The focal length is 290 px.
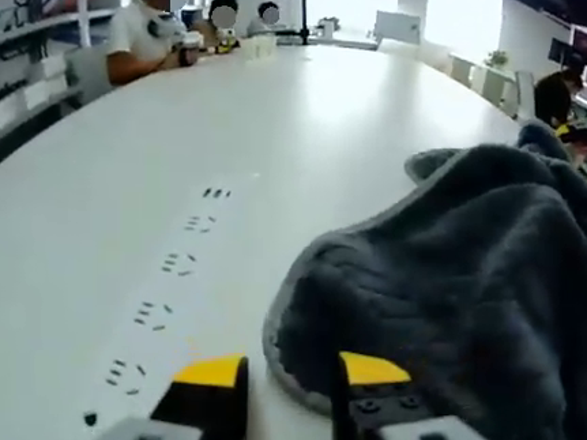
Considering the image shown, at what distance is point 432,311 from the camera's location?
137 mm

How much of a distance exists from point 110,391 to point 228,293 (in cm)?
9.7

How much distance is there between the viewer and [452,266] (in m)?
0.156

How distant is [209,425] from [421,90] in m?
0.820

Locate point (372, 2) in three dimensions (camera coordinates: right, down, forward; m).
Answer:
(1.571, -4.490, 4.451)

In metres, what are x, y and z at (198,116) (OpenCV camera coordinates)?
(-0.160, -0.173, 0.438)

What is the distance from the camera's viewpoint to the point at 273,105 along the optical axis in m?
0.475

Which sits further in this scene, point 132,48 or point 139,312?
point 132,48

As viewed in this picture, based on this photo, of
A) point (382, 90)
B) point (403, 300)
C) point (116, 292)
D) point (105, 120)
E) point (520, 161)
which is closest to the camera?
point (403, 300)

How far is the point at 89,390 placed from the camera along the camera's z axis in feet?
0.356

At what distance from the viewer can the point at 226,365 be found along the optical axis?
97 millimetres

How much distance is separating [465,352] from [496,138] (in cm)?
48.2

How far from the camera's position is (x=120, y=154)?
0.336 meters

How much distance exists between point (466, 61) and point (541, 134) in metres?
5.986

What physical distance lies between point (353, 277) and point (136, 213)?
196mm

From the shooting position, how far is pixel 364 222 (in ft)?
0.703

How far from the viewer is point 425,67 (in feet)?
3.806

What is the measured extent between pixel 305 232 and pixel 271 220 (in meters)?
0.030

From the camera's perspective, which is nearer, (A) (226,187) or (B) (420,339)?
(B) (420,339)

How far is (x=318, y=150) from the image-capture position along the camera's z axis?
1.080 ft

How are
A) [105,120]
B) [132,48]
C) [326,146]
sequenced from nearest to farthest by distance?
1. [326,146]
2. [105,120]
3. [132,48]

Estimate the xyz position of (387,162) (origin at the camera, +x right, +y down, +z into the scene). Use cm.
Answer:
(10.7, -6.6, 31.1)

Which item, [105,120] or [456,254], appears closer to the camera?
[456,254]
